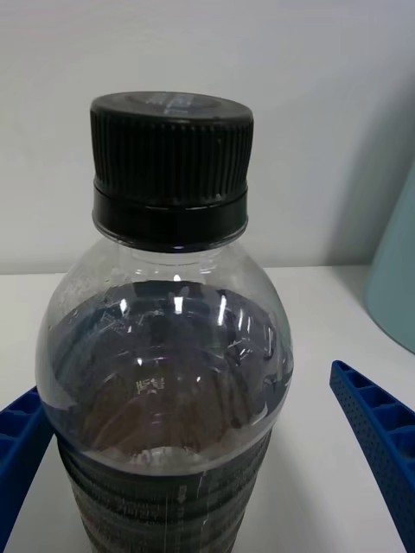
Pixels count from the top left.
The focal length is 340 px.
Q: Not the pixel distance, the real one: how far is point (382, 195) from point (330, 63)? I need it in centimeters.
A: 13.6cm
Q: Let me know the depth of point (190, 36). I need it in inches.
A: 9.4in
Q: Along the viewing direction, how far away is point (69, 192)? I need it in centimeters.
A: 29.1cm
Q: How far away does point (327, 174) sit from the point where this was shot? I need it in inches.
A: 12.3in
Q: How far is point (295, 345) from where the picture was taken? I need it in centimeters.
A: 27.2cm
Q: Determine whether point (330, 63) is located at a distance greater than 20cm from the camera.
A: Yes
